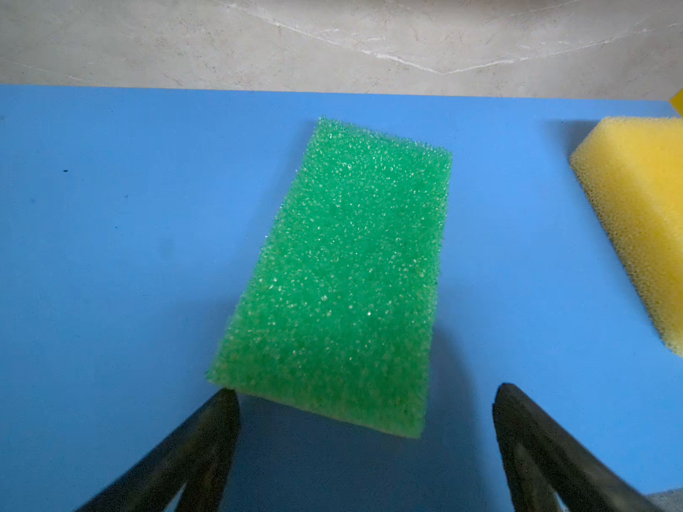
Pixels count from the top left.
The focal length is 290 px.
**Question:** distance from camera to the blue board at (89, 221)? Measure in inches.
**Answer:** 5.3

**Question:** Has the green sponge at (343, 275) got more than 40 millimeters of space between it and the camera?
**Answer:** Yes.

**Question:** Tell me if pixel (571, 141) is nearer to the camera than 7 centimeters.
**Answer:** No.

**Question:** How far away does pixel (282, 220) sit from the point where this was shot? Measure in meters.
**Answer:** 0.118

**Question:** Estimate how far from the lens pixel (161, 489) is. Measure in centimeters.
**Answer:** 6.9

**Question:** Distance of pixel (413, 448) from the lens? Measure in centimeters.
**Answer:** 9.9

